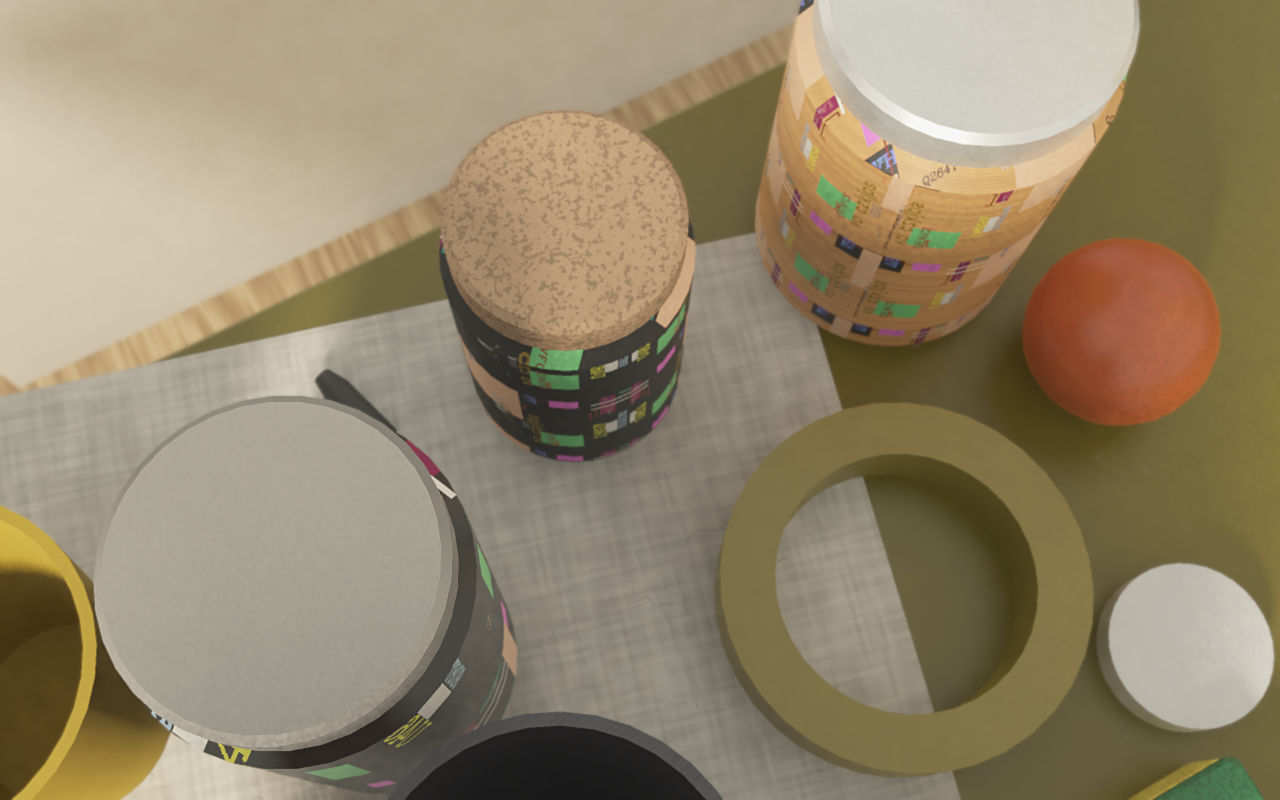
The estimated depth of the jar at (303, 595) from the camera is 26.7 centimetres.
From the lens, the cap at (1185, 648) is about 40.4 centimetres away.
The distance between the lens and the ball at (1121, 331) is 39.0 centimetres.
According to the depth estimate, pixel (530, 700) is 40.7 centimetres from the camera.
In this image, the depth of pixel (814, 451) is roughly 40.8 centimetres.
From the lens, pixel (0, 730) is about 39.8 centimetres away.
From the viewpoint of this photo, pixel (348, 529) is 27.1 centimetres away.
